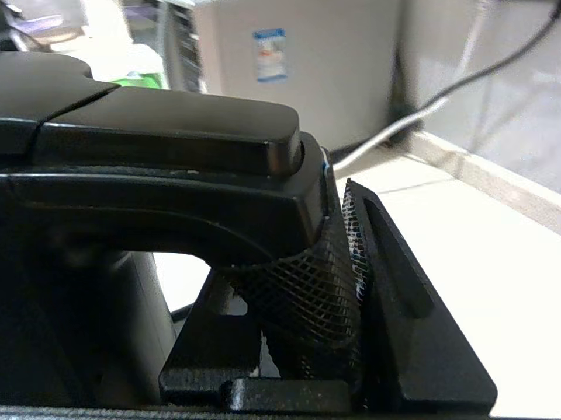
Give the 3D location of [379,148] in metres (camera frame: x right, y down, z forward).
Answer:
(0.192, -0.120, 0.736)

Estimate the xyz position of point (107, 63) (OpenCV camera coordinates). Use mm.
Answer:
(-545, -461, 1181)

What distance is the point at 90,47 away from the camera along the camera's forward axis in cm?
132.3

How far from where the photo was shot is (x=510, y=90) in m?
0.518

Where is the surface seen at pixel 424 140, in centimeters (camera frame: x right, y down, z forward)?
(25.8, -12.4, 67.7)

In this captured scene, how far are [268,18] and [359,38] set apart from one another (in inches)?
6.52

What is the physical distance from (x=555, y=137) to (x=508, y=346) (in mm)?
283

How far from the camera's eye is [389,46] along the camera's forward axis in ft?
2.056

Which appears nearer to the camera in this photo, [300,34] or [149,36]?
[300,34]

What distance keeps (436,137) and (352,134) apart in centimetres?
14.7

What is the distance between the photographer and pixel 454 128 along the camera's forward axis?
0.623 m

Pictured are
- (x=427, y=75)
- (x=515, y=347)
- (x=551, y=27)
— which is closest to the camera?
(x=515, y=347)

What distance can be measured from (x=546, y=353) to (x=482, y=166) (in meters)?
0.301

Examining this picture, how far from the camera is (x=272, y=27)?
496 mm

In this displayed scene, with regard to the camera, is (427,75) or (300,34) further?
(427,75)

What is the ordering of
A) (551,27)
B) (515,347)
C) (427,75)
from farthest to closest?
(427,75)
(551,27)
(515,347)

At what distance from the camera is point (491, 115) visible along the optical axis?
0.555 metres

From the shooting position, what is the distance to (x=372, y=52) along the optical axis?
24.03 inches

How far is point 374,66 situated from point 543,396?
0.506 meters

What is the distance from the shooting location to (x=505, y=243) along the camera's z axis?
0.498 meters

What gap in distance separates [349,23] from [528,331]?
1.518 feet

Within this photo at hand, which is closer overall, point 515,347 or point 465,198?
point 515,347

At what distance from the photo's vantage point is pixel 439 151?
0.653 meters
